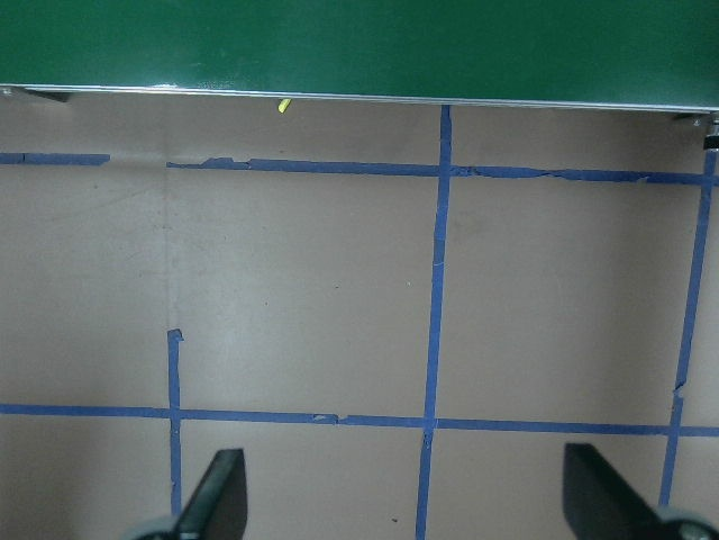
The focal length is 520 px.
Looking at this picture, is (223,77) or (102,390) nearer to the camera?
(223,77)

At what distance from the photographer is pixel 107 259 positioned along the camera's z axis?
1.588ft

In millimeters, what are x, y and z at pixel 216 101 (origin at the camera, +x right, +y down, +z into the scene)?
(-131, -149, 462)

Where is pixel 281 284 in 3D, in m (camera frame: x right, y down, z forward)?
(-0.078, 0.014, 0.487)

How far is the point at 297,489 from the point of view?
0.52 metres

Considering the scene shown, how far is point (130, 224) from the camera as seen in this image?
1.571 feet

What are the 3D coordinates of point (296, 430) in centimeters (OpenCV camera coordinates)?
(-6.7, 15.8, 51.0)

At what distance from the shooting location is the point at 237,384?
19.80 inches

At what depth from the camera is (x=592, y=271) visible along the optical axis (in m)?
0.48

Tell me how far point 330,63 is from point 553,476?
0.44 m

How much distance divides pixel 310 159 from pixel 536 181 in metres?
0.21

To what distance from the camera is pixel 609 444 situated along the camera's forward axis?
0.51m

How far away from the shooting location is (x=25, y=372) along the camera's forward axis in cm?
50.2

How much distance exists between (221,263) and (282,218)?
0.233 feet

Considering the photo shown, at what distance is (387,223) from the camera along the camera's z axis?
478mm

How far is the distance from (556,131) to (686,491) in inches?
15.02

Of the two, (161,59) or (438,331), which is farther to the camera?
(438,331)

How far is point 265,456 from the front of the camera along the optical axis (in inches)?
20.25

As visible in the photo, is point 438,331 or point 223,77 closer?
point 223,77

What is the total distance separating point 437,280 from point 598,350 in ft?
0.55

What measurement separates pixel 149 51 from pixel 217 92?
0.06 m
